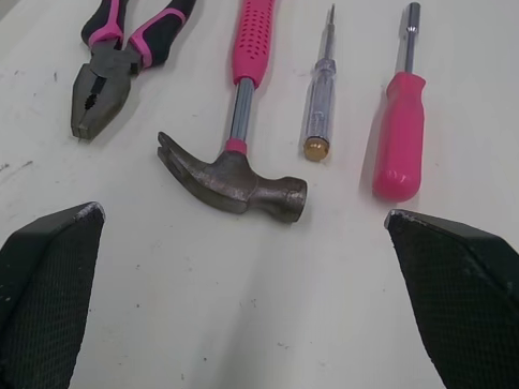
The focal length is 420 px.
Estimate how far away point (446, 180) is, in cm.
22.6
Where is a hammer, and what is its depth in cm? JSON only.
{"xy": [226, 184], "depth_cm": 19.5}
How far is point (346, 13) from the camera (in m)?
0.283
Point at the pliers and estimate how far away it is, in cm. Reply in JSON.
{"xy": [102, 83], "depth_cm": 21.0}
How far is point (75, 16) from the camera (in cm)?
24.7
